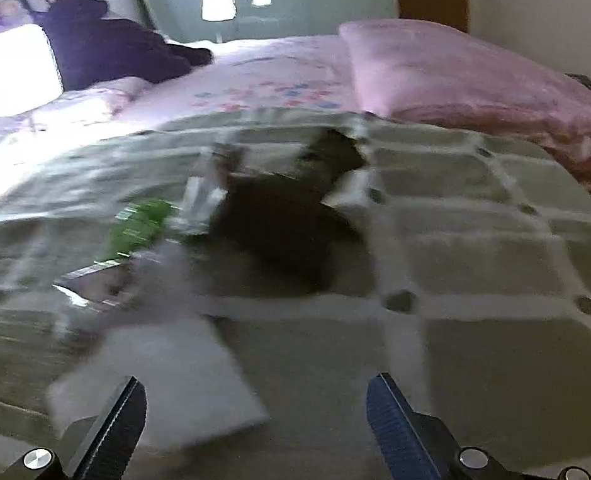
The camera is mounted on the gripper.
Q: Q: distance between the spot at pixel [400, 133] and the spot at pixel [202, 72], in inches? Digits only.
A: 50
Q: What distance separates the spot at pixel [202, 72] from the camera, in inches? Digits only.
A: 55
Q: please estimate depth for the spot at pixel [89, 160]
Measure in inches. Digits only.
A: 14
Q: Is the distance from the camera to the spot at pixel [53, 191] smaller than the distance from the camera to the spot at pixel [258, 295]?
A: no
